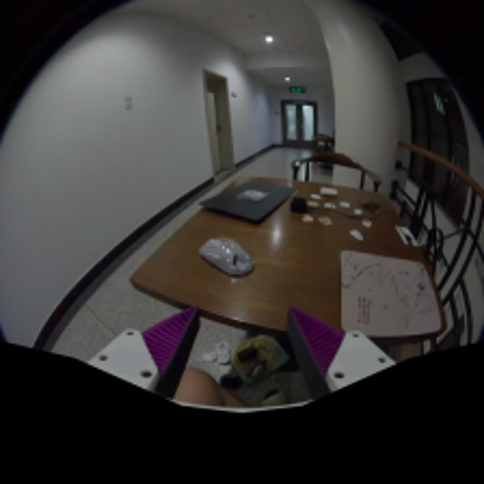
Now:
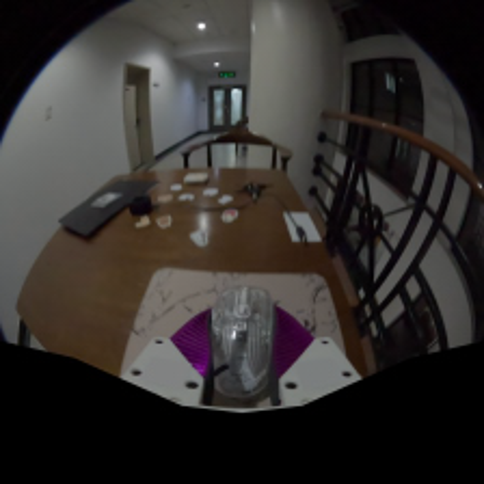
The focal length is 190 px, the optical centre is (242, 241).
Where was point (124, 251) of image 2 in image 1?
[305, 236]
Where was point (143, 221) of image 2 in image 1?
[307, 218]
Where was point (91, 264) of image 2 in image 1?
[276, 243]
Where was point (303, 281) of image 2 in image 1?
[415, 265]
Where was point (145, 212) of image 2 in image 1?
[304, 212]
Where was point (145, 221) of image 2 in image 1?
[309, 218]
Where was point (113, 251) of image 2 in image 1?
[294, 235]
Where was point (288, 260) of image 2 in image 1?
[406, 253]
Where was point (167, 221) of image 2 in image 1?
[327, 221]
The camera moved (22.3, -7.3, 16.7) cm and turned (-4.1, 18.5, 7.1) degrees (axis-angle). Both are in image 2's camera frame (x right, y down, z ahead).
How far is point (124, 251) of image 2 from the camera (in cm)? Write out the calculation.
In image 1: (305, 236)
Lens distortion: too large to triangulate
Depth by eye ~ 30.6 cm
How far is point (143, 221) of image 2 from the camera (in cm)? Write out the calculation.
In image 1: (307, 218)
Lens distortion: too large to triangulate
Depth by eye ~ 38.3 cm
